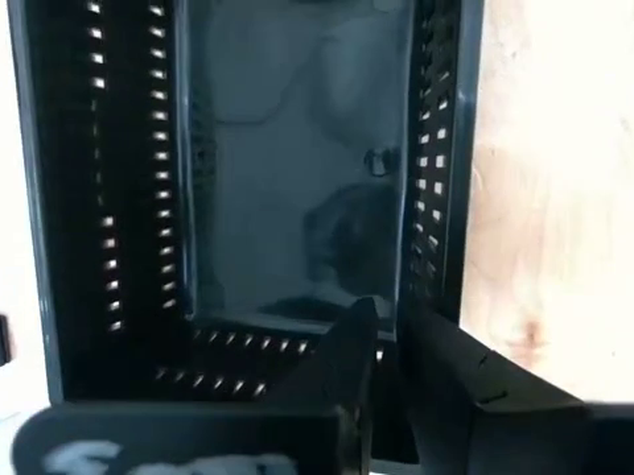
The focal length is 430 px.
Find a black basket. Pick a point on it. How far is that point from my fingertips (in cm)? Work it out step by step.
Where the fingertips would meet: pixel (384, 312), depth ≈ 10.9 cm
Black basket: pixel (186, 310), depth ≈ 17.5 cm
Forward = object depth − fingertip depth = 17.5 − 10.9 = 6.6 cm
Right of the fingertips ≈ -7.4 cm
Down from the fingertips ≈ 1.1 cm
Distance = √(forward² + right² + down²) = √(6.6² + (-7.4)² + 1.1²) = 10.0 cm
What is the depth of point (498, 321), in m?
0.156
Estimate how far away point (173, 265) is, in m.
0.169
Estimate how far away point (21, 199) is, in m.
0.191
